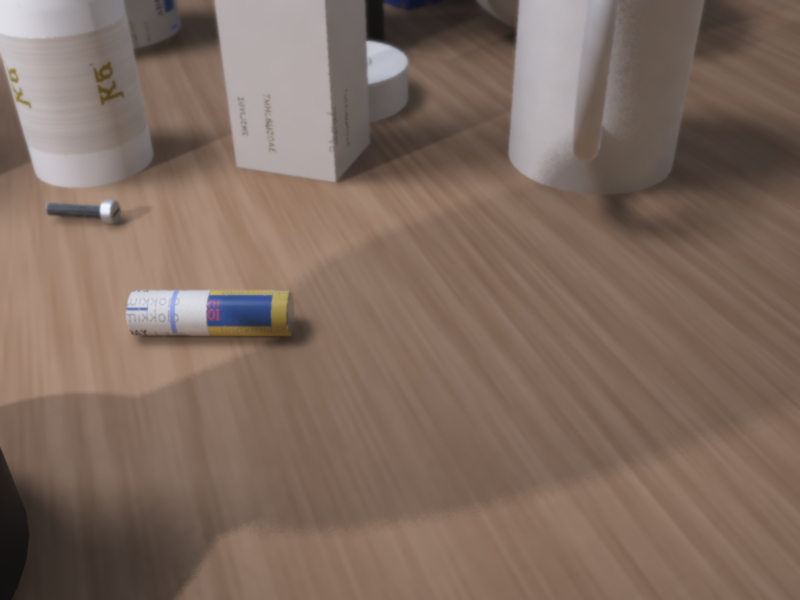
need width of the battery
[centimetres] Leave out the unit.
1.4
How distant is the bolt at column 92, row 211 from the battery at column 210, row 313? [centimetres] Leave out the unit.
9.5
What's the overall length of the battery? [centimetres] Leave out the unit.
5.1
